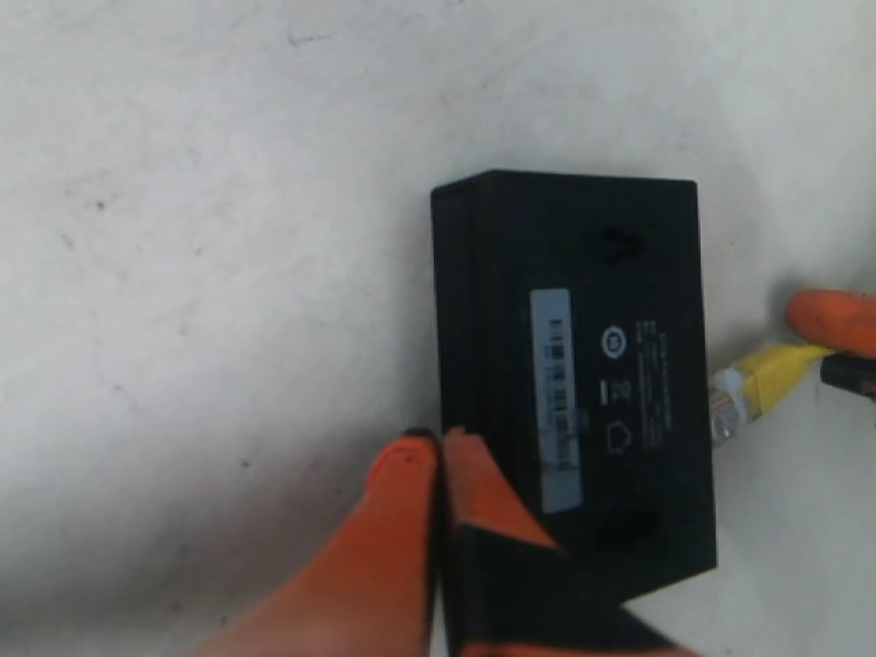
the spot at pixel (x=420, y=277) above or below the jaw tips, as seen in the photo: above
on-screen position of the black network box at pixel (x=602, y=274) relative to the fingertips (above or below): above
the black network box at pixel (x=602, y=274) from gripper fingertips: 4.8 cm
